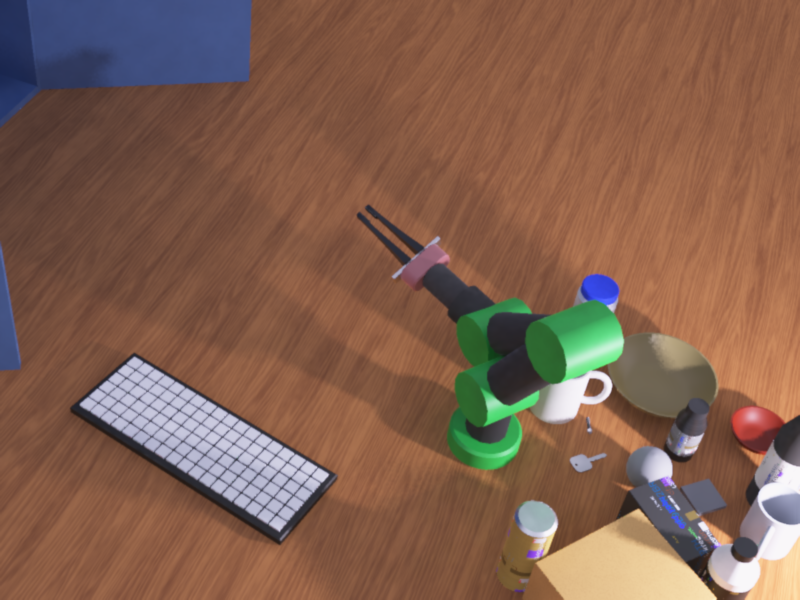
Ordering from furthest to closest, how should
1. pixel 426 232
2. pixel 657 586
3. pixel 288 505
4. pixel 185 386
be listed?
pixel 426 232
pixel 185 386
pixel 288 505
pixel 657 586

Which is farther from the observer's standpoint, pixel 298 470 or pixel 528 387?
pixel 298 470

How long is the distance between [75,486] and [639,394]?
823 mm

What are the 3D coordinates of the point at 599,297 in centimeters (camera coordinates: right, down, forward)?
(29.3, -0.4, 172.1)

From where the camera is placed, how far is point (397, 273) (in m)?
1.704

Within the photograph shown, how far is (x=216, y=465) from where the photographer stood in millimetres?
1562

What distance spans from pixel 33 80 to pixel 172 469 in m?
0.891

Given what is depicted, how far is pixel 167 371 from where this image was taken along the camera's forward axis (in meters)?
1.688

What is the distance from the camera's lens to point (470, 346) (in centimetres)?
163.9

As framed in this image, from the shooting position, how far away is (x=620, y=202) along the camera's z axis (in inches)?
81.94

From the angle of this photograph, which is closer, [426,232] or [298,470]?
[298,470]

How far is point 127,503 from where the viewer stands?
5.002ft

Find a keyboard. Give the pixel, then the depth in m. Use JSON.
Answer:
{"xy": [206, 447], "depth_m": 1.581}

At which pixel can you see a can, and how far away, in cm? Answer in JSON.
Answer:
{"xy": [526, 544], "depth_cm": 142.1}

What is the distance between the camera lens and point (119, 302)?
177.2 centimetres

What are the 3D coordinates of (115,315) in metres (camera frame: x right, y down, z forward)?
(-0.426, 0.023, 1.752)

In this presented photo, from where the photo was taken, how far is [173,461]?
5.114 feet

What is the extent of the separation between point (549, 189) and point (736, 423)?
568mm

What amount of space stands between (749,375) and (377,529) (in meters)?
0.663
